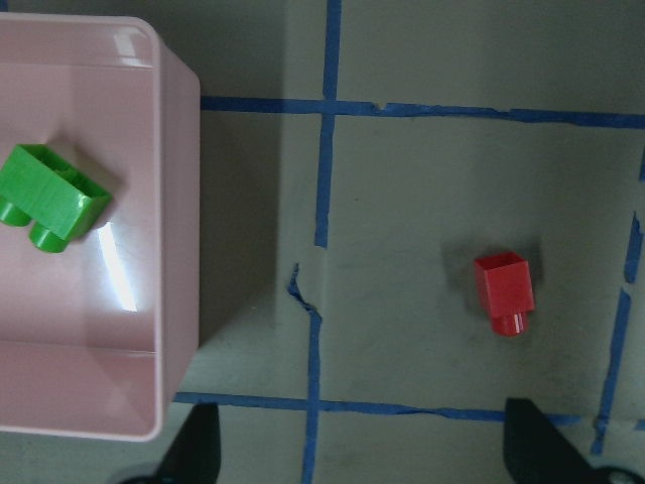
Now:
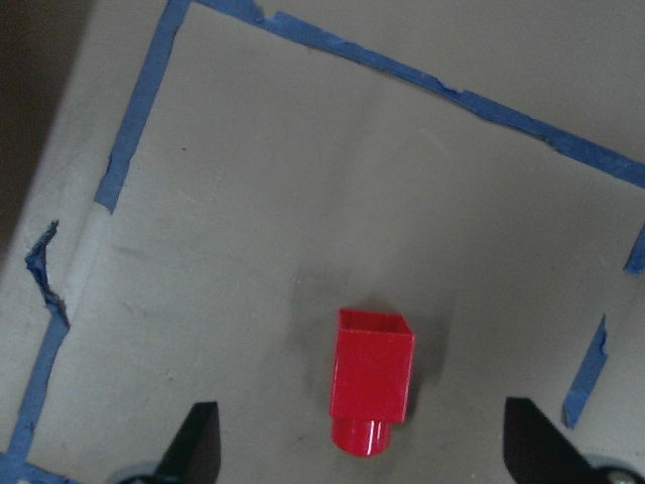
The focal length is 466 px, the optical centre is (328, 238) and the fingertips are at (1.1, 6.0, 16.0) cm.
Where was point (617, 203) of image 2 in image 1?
[623, 143]
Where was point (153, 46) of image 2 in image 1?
[321, 148]
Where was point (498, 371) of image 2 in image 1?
[578, 264]
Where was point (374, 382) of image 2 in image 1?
[511, 293]
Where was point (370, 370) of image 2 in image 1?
[507, 287]
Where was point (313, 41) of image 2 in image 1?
[413, 113]
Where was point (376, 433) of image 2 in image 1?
[519, 320]
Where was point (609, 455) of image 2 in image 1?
out of view
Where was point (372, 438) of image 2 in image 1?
[517, 323]
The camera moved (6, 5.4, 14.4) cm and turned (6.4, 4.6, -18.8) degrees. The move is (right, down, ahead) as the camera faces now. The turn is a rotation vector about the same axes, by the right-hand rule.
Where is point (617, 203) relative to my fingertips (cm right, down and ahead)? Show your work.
Match in image 1: (623, 143)
Lens distortion: small
Without the rotation = (623, 143) rotated by (-6.4, -4.6, 18.8) degrees = (578, 287)
Parallax in y = 287 − 203 = 84 px
Pixels from centre = 287 − 238 = 49 px
Depth = (focal length × move down − pixels from centre × move ahead) / parallax = (466 × 5.4 − 49 × 14.4) / 84 = (2516.4 − 705.6) / 84 = 1810.8 / 84 = 21.6 cm
Right of the camera = (x − centre x) × depth / focal length = (617 − 328) × 21.6 / 466 = 13.4 cm
Down from the camera = (y − centre y) × depth / focal length = (203 − 238) × 21.6 / 466 = -1.6 cm
Offset = (right, down, depth) − fingertips = (13.4, -1.6, 21.6) − (1.1, 6.0, 16.0) = (12.3, -7.6, 5.6) cm
Between the fingers? no
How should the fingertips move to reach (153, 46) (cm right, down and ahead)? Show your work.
Match in image 1: (321, 148)
Lens distortion: small
Without the rotation = (321, 148) rotated by (-6.4, -4.6, 18.8) degrees = (305, 197)
Parallax in x = 305 − 153 = 152 px
Pixels from centre = 305 − 328 = -23 px
Depth = (focal length × move right − pixels from centre × move ahead) / parallax = (466 × 6 − (-23) × 14.4) / 152 = (2796 − (-331.2)) / 152 = 3127.2 / 152 = 20.6 cm
Right of the camera = (x − centre x) × depth / focal length = (153 − 328) × 20.6 / 466 = -7.7 cm
Down from the camera = (y − centre y) × depth / focal length = (46 − 238) × 20.6 / 466 = -8.5 cm
Offset = (right, down, depth) − fingertips = (-7.7, -8.5, 20.6) − (1.1, 6.0, 16.0) = (-8.8, -14.5, 4.6) cm
Between the fingers? no
